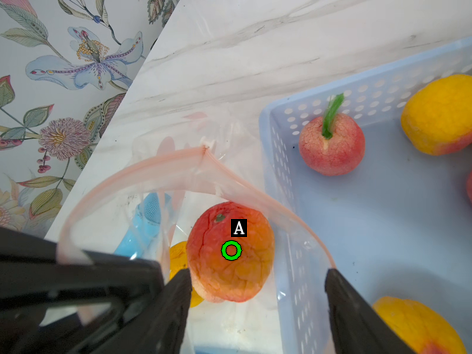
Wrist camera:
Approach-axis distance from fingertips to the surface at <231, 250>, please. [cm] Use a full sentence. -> Looking down the gripper's axis, the fingertips are behind the surface at <231, 250> by 2.7 cm.
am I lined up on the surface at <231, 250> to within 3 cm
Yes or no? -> yes
